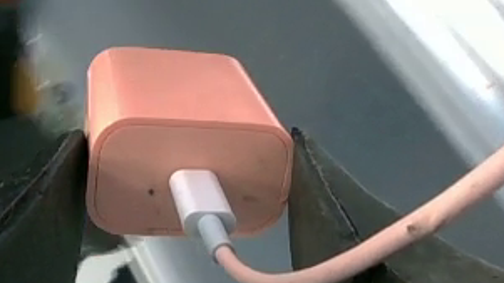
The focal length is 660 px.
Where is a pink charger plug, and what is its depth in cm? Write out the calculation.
Position in the image: (188, 143)
Opposite edges: (89, 141), (292, 141)
Apparent size = 292 - 89 = 203 px
True size ≈ 4.1 cm
Depth = focal length · true size / apparent size = 660 · 4.1 / 203 = 13.3 cm
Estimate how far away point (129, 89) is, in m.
0.143
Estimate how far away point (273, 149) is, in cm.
13.6
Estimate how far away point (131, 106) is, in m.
0.135
